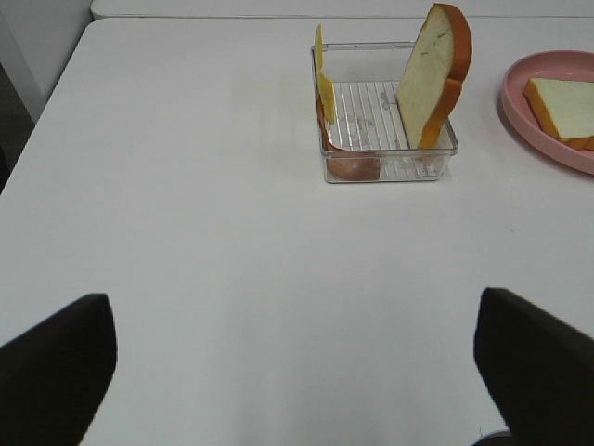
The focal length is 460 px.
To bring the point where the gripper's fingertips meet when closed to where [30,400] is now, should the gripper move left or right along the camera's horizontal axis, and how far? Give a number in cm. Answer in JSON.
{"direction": "left", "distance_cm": 4.8}

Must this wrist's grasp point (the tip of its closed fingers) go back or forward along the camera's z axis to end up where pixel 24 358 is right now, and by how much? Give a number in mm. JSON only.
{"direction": "back", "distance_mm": 36}

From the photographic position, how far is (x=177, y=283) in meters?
0.398

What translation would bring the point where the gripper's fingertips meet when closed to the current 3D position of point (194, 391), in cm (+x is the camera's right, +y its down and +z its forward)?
(-7.4, 10.7, 21.9)

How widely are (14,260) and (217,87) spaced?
0.300m

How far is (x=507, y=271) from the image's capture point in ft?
1.344

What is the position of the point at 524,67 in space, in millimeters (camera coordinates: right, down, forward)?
(287, -168, 577)

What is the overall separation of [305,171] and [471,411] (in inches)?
10.50

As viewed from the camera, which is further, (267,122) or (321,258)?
(267,122)

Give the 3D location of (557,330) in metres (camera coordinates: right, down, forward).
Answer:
(0.054, 0.026, 0.094)

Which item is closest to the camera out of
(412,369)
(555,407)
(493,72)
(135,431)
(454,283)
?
(555,407)

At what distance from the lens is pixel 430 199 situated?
18.28 inches

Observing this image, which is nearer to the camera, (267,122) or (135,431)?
(135,431)

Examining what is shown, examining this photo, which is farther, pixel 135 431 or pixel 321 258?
pixel 321 258

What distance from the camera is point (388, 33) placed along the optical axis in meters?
0.665

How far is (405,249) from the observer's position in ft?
1.392

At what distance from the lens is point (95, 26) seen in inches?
26.34

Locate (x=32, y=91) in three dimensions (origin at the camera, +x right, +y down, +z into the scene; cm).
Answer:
(-31.7, -13.3, 55.7)

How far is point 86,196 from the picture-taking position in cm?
46.0

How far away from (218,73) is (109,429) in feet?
1.404

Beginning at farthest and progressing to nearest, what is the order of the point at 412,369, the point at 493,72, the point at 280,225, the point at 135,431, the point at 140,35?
the point at 140,35 → the point at 493,72 → the point at 280,225 → the point at 412,369 → the point at 135,431

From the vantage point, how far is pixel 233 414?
32.9cm

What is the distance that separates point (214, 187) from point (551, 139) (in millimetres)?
355

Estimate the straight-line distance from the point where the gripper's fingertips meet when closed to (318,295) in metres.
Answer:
0.276

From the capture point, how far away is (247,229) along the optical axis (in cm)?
43.7

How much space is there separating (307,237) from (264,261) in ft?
0.157
